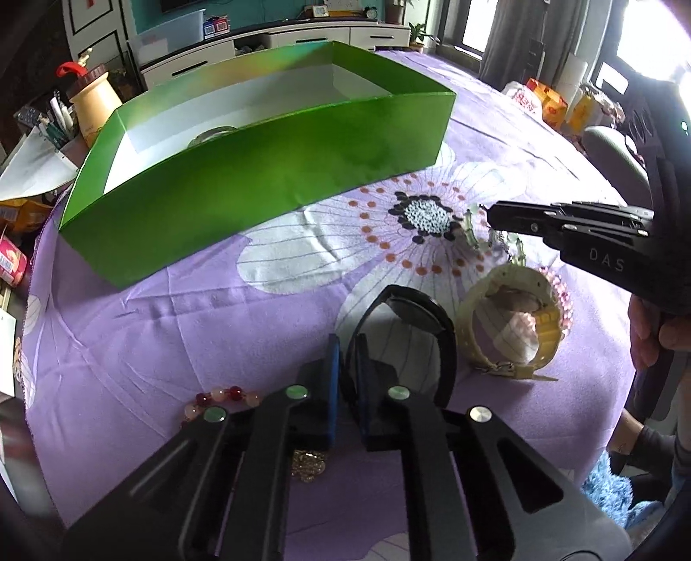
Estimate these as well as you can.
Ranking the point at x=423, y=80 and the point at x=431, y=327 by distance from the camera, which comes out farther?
The point at x=423, y=80
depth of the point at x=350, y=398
4.5 inches
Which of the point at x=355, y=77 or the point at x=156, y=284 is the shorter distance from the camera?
The point at x=156, y=284
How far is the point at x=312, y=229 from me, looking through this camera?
6.8 inches
